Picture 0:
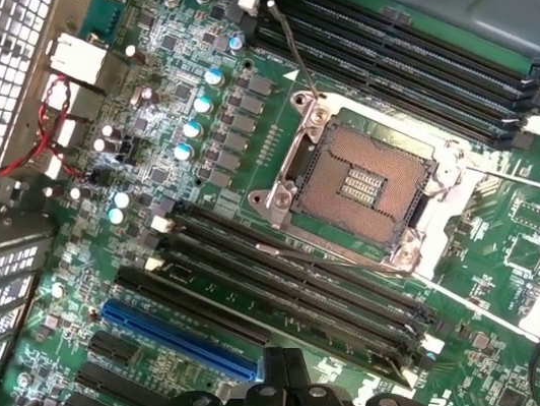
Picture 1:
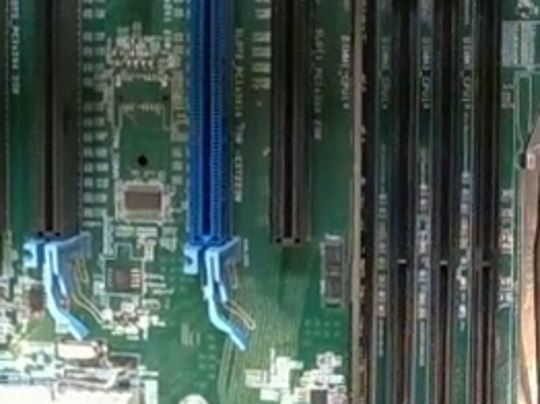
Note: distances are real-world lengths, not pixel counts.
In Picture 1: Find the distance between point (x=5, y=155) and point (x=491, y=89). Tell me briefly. The distance of point (x=5, y=155) from point (x=491, y=89) is about 13 cm.
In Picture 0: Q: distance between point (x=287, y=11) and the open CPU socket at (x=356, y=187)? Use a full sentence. A straight line from point (x=287, y=11) to the open CPU socket at (x=356, y=187) would be 10 cm long.
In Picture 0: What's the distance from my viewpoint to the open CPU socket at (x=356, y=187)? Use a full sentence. The open CPU socket at (x=356, y=187) is at a depth of 21 cm.
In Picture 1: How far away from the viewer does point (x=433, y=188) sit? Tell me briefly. Looking through the camera, point (x=433, y=188) is about 20 cm away.
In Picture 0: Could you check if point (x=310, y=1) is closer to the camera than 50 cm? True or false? True
